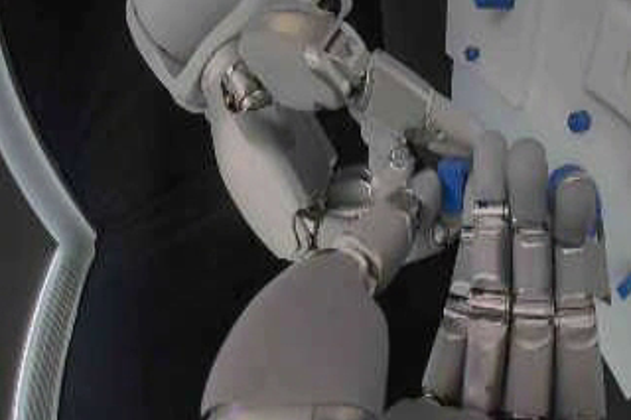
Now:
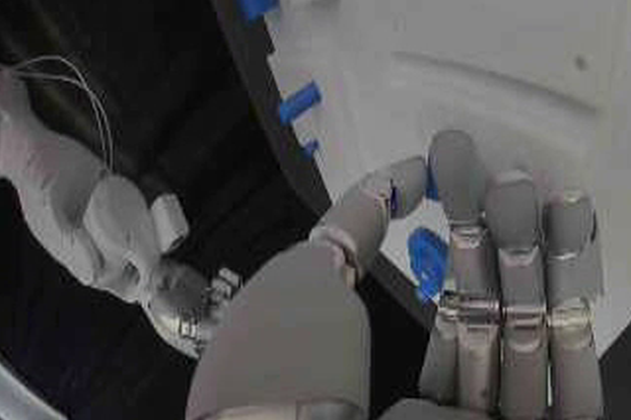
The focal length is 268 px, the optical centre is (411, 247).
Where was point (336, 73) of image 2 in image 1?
out of view
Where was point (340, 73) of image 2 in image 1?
out of view
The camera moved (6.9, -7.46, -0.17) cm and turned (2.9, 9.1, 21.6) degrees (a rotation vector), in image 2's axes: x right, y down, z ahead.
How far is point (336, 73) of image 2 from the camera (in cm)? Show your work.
In image 1: out of view, so can't triangulate
Depth ≈ 17.9 cm
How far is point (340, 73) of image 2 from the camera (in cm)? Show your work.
In image 1: out of view, so can't triangulate
Depth ≈ 18.1 cm
